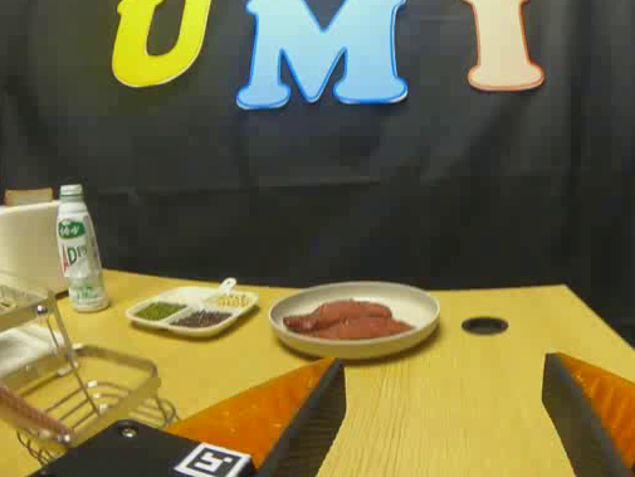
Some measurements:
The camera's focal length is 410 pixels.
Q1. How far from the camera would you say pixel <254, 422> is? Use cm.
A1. Around 11.0 cm.

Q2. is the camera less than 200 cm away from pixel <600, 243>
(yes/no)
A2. Yes.

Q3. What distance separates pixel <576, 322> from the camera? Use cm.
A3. Around 39.8 cm.

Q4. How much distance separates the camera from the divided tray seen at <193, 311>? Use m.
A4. Around 0.525 m.

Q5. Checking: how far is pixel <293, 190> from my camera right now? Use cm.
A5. Around 81.5 cm.

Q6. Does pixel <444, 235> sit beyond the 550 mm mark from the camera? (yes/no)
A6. Yes.

